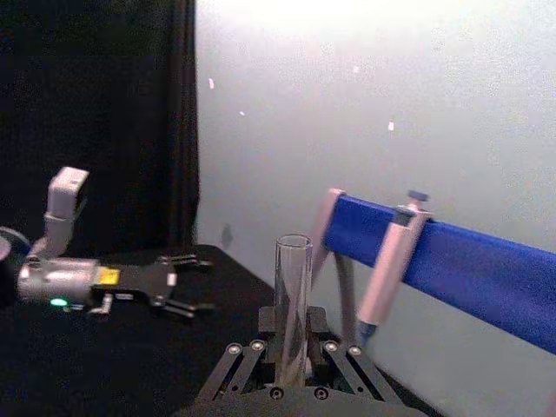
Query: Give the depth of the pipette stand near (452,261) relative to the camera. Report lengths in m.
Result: Roughly 0.303 meters from the viewpoint.
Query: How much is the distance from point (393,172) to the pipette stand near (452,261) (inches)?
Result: Just about 8.1 inches.
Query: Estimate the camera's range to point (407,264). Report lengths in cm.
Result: The depth is 33.4 centimeters.
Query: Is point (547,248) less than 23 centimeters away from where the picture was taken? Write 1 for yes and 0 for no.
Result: 0
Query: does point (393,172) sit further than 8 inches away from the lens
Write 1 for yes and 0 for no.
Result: 1
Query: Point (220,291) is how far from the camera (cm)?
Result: The depth is 71.5 centimeters.
